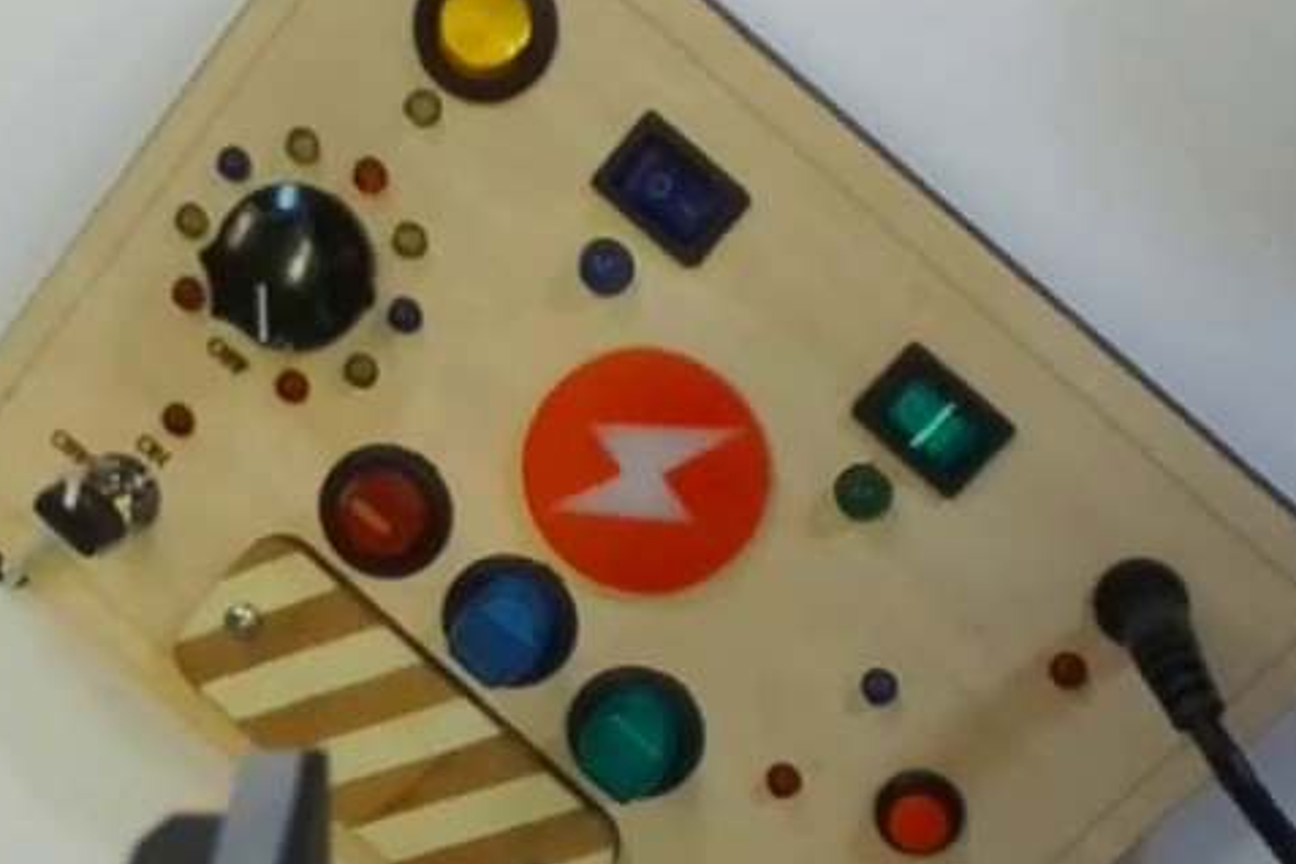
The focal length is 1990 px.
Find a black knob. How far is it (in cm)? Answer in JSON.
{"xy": [289, 267], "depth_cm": 31.9}
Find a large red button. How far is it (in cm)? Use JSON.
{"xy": [639, 436], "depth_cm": 31.3}
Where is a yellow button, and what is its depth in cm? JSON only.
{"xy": [482, 9], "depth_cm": 30.4}
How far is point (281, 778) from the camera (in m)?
0.150
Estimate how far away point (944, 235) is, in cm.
29.7
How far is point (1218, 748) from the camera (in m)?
0.274
